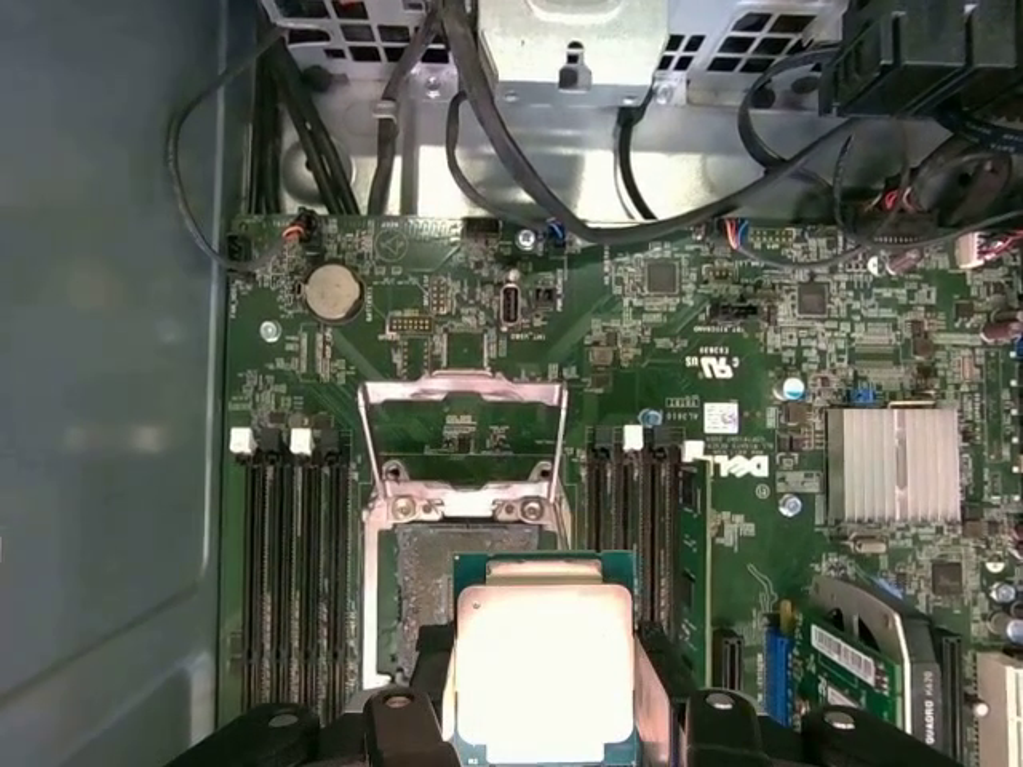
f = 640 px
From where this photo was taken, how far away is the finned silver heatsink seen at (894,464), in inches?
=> approximately 9.0 inches
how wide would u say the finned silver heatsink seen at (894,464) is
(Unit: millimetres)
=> approximately 46 millimetres
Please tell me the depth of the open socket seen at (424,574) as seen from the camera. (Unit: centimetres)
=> approximately 22.8 centimetres
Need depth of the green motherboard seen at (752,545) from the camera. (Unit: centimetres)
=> approximately 23.7 centimetres
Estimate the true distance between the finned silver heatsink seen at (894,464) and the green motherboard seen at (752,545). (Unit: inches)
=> approximately 2.3 inches
